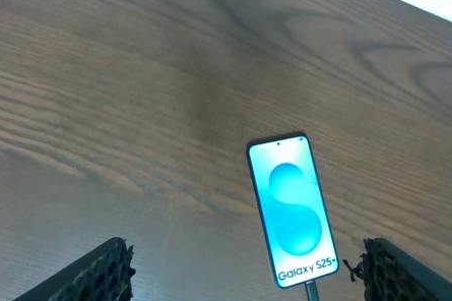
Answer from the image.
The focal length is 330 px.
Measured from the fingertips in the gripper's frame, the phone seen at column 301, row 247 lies 6 centimeters right, 19 centimeters down and 20 centimeters forward.
